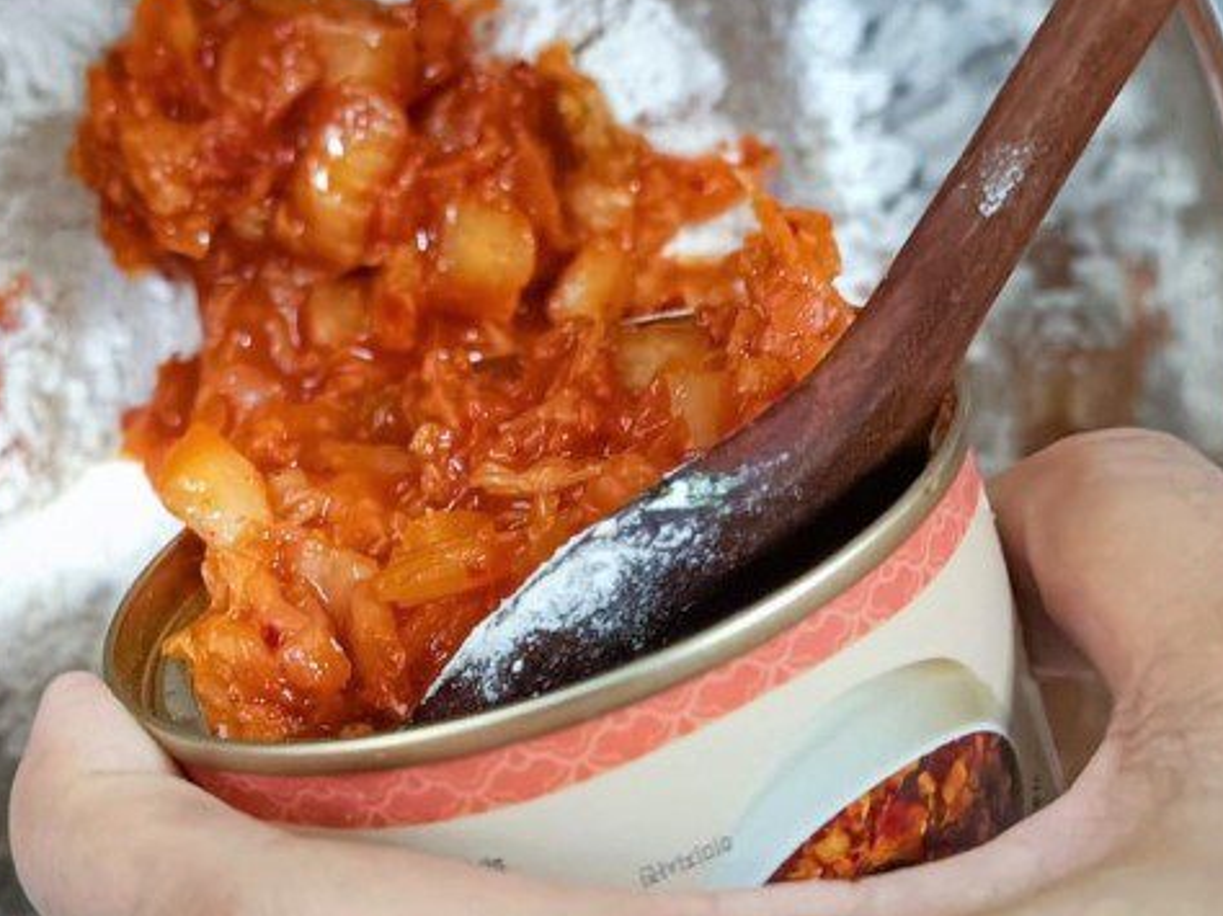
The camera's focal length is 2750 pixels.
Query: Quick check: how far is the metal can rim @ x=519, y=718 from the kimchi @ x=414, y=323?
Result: 13 cm
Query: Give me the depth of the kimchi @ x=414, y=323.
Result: 32 cm
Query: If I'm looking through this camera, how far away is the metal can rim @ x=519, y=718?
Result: 20 cm
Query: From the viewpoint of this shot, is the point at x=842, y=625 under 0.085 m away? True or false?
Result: False
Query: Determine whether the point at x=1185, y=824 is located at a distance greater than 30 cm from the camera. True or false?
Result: False
